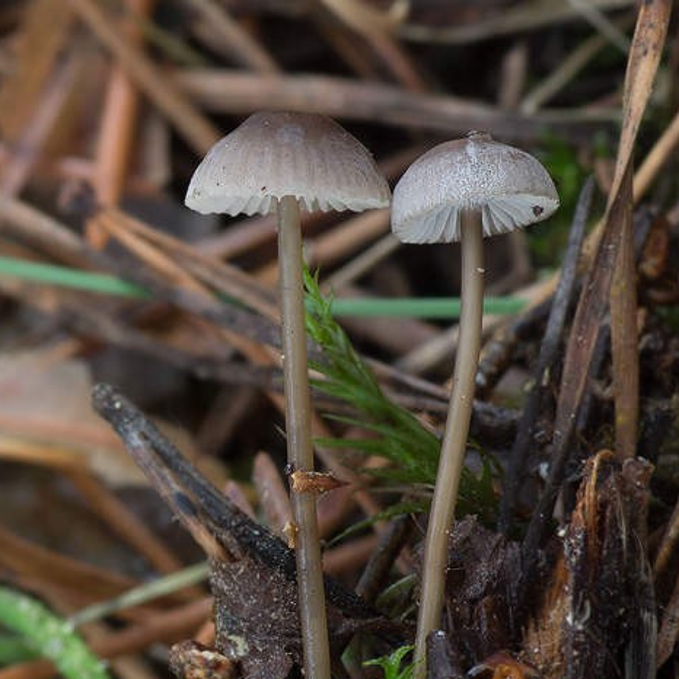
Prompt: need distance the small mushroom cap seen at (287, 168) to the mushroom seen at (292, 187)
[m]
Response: 0.001 m

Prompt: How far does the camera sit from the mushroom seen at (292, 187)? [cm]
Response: 7.6 cm

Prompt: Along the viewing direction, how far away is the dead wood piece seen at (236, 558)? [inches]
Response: 3.3 in

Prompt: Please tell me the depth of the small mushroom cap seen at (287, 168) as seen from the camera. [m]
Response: 0.076 m

